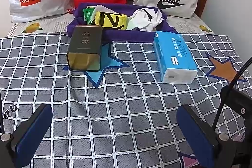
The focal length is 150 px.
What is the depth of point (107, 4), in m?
0.579
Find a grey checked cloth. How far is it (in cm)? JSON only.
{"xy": [107, 112], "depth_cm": 29.6}
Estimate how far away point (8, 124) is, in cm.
24.0
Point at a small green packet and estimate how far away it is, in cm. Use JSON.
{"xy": [89, 14], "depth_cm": 50.9}
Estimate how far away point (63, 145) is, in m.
0.237
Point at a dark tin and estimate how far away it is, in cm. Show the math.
Pixel: (85, 47)
Edge pixels: (68, 47), (101, 49)
Span in pixels = sqrt((101 - 68)**2 + (49 - 47)**2) = 33 px
Real span ~ 7.8 cm
Depth = focal length * real span / span in pixels = 150 * 7.8 / 33 = 35.5 cm
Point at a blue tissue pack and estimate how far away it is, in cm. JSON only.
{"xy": [174, 55], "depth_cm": 34.6}
